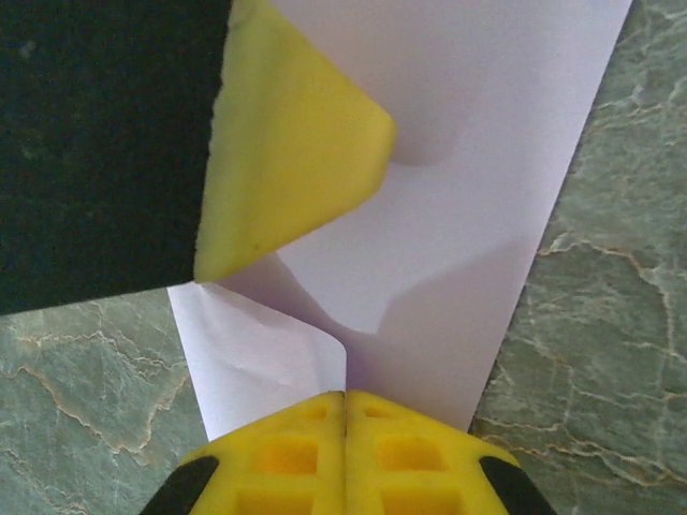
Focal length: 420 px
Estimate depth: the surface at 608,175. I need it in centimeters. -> Estimated at 7.4 centimeters.
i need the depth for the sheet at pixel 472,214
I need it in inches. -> About 3.4 inches.
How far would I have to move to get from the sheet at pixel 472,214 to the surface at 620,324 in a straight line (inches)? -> Roughly 1.3 inches in a straight line.
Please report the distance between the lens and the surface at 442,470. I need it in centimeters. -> The surface at 442,470 sits about 6.2 centimeters away.
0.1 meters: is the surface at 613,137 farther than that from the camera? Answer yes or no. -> No
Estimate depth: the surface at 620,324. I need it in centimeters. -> The camera is 7.2 centimeters from the surface at 620,324.
